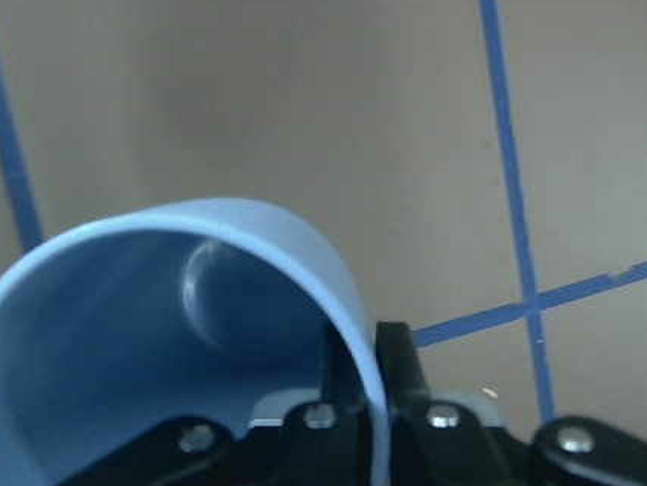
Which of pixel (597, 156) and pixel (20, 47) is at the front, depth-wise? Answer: pixel (20, 47)
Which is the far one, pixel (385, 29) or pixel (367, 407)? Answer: pixel (385, 29)
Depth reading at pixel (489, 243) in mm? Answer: 380 mm
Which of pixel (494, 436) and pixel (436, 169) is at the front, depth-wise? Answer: pixel (494, 436)
